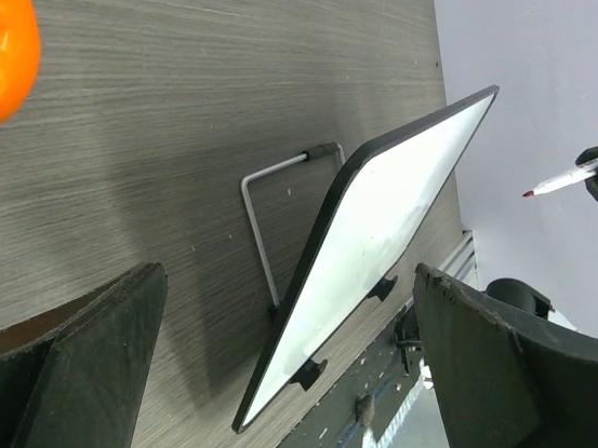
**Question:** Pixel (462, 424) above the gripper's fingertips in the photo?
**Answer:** No

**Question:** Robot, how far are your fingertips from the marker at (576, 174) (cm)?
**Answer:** Approx. 24.6 cm

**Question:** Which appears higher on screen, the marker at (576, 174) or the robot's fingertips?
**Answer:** The marker at (576, 174)

